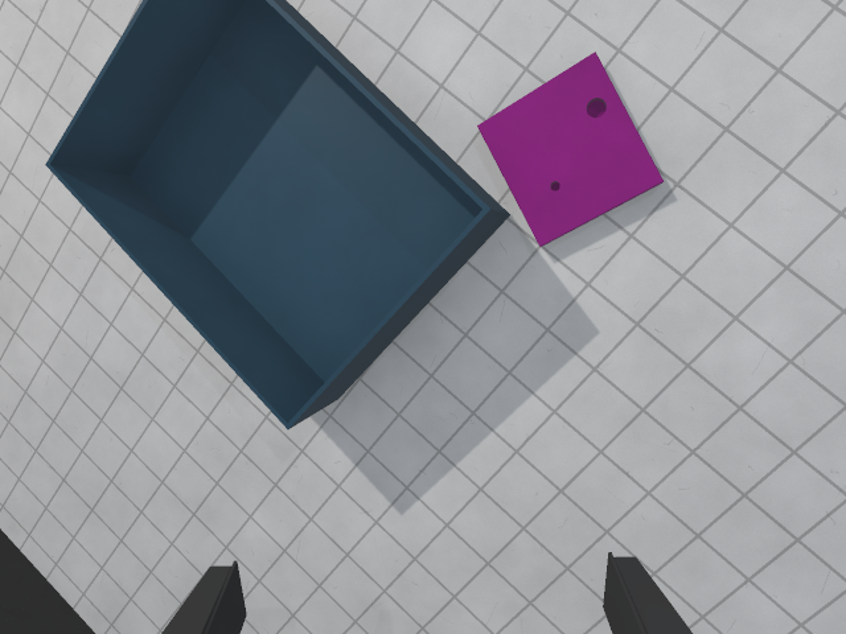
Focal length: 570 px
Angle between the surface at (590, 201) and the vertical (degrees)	90
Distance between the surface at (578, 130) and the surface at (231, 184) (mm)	231
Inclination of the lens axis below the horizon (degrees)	71
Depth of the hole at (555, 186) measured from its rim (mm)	8
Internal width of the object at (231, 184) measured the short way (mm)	164
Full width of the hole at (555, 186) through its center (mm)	5
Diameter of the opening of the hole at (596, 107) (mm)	11
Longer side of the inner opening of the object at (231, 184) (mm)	222
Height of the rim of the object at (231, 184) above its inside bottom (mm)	64
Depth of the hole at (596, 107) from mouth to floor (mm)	7
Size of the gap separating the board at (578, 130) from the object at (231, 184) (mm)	7
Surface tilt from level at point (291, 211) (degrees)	0
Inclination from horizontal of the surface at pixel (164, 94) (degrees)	90
